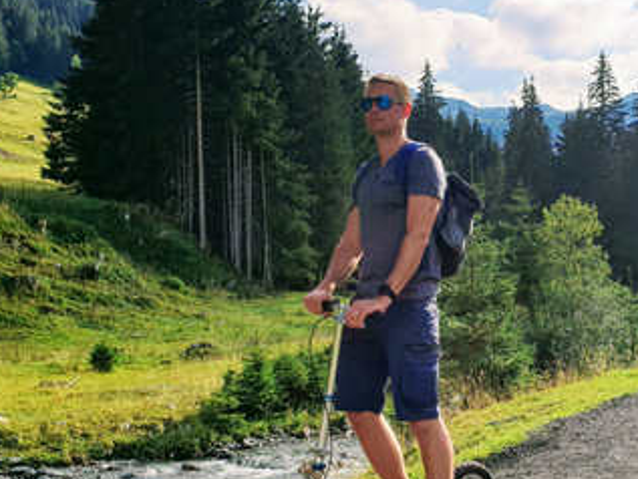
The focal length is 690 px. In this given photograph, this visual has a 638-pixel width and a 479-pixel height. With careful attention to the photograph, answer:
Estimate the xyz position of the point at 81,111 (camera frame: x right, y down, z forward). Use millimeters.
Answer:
(-13870, -7504, 44391)

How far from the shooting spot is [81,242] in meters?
32.7

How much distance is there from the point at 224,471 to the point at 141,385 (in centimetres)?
665

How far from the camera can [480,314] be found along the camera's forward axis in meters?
15.1

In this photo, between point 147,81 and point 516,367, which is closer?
point 516,367

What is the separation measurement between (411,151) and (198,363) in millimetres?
19208

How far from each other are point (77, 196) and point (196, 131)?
7.54 metres

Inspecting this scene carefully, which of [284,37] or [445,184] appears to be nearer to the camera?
[445,184]

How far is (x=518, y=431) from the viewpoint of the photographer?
27.0ft

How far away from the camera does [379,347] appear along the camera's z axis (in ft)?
13.9

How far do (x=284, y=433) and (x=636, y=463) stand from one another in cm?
1080

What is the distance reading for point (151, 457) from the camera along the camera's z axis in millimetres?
14256

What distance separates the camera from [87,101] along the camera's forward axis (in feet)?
143

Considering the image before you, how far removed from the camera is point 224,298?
1430 inches

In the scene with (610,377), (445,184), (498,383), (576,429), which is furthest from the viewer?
(498,383)

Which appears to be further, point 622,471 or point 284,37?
point 284,37

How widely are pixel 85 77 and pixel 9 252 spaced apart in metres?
17.3

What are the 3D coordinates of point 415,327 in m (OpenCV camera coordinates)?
(0.57, 0.52, 4.02)

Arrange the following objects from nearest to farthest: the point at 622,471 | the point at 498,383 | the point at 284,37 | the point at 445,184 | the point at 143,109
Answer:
the point at 445,184, the point at 622,471, the point at 498,383, the point at 143,109, the point at 284,37

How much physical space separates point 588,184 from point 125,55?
52.3m

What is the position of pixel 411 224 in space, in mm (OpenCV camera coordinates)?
(539, -87, 3964)

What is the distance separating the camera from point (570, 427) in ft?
26.6

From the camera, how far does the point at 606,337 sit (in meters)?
18.8
